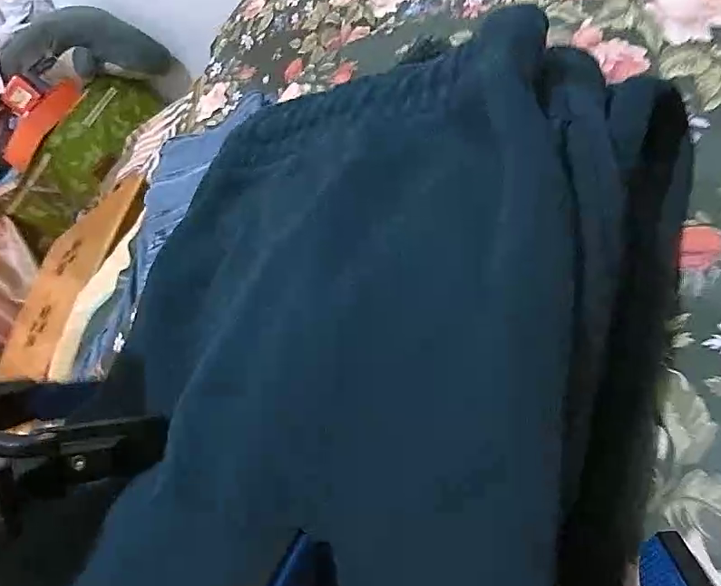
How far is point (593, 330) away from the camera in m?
0.119

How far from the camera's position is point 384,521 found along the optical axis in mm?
108

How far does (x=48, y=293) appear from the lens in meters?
0.836

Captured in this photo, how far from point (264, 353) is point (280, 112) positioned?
0.123 metres

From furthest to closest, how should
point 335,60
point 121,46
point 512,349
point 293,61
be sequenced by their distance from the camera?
point 121,46, point 293,61, point 335,60, point 512,349

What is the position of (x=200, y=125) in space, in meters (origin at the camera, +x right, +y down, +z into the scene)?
(-0.195, -0.204, 0.635)

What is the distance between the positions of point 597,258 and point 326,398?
0.073 metres

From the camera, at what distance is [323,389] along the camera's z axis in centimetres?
13.3

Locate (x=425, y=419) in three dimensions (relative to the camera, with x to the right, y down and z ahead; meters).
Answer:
(0.014, 0.027, 0.116)

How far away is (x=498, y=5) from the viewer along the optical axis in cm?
27.8

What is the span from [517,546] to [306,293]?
88mm

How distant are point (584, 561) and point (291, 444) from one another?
76mm

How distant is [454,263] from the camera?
13.4 cm

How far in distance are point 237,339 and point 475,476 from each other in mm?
87

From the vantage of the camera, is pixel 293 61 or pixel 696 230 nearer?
pixel 696 230

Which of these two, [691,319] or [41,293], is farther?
[41,293]

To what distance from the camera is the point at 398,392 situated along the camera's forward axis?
123mm

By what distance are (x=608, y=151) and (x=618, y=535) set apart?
104 mm

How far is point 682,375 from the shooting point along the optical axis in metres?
0.128

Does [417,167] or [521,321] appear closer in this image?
[521,321]

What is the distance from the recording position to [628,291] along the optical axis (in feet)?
0.488

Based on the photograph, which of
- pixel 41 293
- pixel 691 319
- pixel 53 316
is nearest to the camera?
pixel 691 319

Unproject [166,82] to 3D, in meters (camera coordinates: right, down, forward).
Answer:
(-0.669, -0.720, 1.716)
